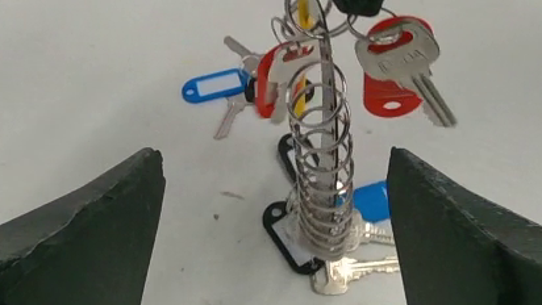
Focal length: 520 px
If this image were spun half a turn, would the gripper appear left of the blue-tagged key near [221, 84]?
yes
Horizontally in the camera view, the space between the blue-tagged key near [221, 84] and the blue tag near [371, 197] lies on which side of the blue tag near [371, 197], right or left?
left
